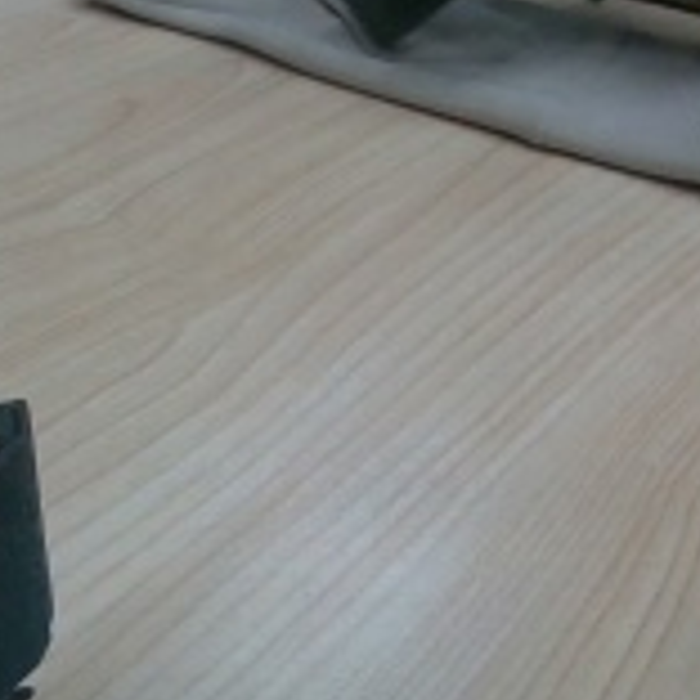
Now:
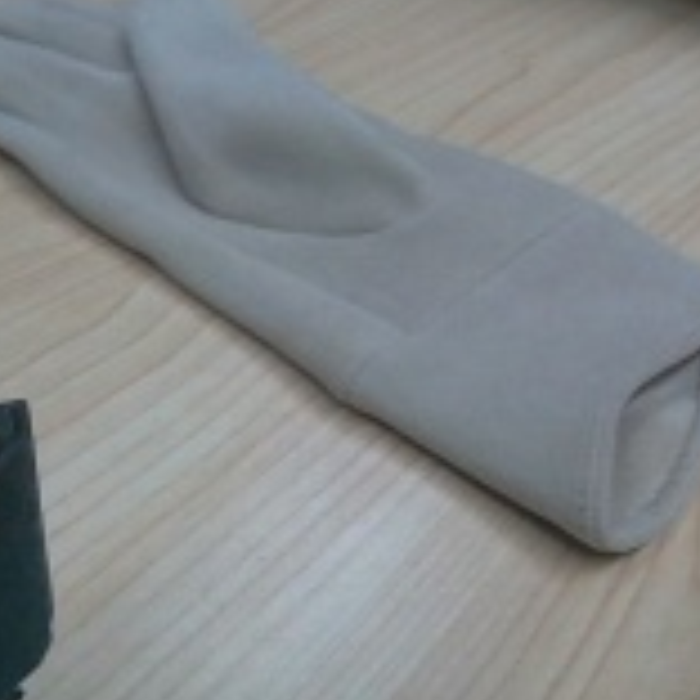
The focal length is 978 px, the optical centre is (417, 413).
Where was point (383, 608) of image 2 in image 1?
[424, 642]
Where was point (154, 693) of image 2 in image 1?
out of view
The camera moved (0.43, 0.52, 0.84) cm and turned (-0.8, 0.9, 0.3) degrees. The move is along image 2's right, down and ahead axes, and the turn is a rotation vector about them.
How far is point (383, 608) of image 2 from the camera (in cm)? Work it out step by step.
Same point in image 1: (424, 642)
Lens distortion: small
With the camera's turn undone = (424, 642) rotated by (0.8, -0.9, -0.3) degrees = (410, 628)
Shift in x = 410 - 383 = 27 px
Pixels from centre = 410 - 417 = -7 px
Depth = (focal length * move right - pixels from centre * move ahead) / shift = (978 * 0.43 - (-7) * 0.84) / 27 = (420.54 - (-5.88)) / 27 = 426.42 / 27 = 15.8 cm
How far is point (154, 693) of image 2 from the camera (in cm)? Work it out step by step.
Same point in image 1: out of view, so can't triangulate
Estimated depth: about 14.3 cm
